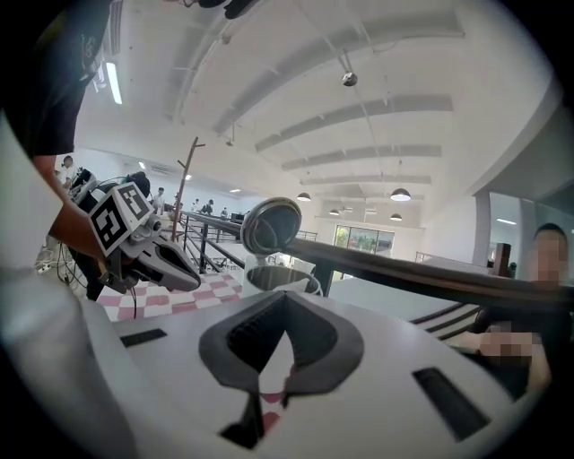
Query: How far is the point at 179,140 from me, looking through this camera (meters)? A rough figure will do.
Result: 2.95 m.
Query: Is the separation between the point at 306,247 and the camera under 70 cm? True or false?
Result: True.
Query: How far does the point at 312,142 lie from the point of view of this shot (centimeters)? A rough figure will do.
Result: 376 cm.
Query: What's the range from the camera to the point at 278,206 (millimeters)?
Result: 235 mm.
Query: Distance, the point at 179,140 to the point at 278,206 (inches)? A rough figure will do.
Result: 193 in.
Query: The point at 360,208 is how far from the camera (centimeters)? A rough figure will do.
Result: 554 cm.
